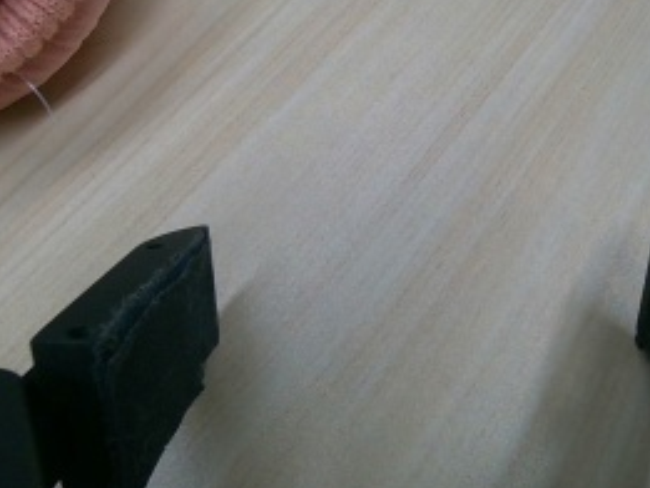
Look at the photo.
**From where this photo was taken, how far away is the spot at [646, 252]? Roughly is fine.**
4 inches

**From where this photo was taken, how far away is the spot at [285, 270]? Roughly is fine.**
4 inches

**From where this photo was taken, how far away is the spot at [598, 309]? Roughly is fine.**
4 inches

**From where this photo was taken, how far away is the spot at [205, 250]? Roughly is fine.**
3 inches

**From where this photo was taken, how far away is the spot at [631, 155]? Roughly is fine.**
5 inches

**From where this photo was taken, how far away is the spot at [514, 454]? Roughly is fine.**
4 inches

